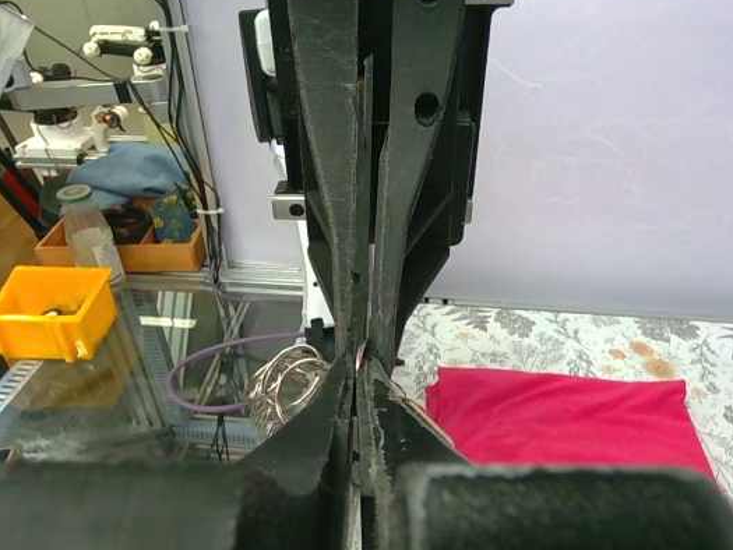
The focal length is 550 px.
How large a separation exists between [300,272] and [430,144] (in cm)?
76.1

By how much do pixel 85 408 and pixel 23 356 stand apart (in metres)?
0.142

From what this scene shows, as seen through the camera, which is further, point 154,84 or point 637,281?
point 637,281

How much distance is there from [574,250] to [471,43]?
2.326ft

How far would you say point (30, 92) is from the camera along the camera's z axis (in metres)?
0.738

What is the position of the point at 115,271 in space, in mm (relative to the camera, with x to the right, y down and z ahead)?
(-391, -5, 844)

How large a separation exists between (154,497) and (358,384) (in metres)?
0.091

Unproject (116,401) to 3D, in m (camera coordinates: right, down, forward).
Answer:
(-0.314, 0.159, 0.675)

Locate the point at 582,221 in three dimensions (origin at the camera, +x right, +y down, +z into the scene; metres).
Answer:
(0.320, -0.079, 0.813)

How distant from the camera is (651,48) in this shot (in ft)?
2.226

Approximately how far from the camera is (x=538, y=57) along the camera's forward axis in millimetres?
699

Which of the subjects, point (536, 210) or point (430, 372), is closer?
point (430, 372)

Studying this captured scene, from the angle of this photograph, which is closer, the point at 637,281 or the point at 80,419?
the point at 80,419

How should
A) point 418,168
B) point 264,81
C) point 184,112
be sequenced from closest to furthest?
point 418,168 < point 264,81 < point 184,112

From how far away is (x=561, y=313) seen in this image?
0.817 m

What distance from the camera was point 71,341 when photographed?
705 mm

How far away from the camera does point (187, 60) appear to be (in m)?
0.730

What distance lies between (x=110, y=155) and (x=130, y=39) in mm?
898

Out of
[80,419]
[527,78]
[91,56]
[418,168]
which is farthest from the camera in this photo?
[91,56]

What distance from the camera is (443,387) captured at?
66.3 cm

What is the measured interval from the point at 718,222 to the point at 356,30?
0.810 m

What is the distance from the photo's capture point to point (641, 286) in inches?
33.97

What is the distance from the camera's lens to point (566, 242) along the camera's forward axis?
83.5cm
